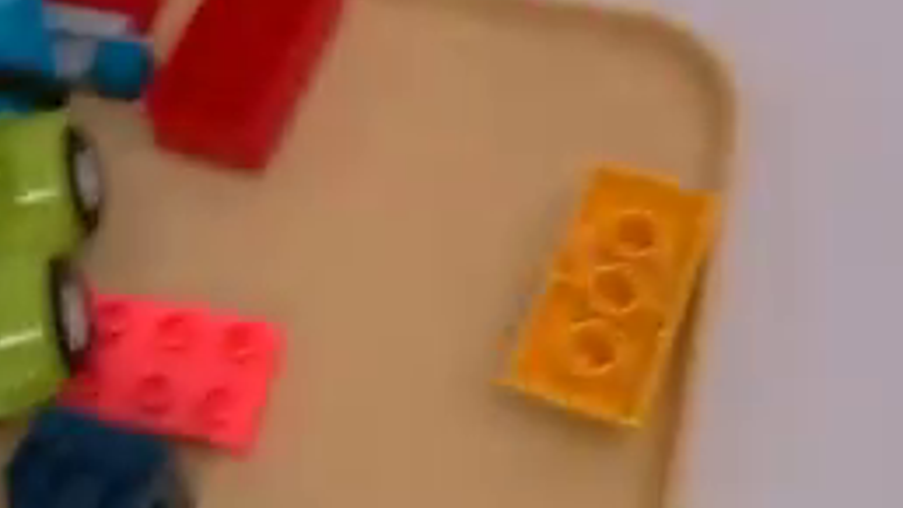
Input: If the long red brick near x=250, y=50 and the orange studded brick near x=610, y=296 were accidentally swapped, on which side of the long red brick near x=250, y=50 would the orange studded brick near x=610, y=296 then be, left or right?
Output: left
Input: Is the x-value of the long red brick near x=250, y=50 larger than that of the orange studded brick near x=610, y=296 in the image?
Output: no
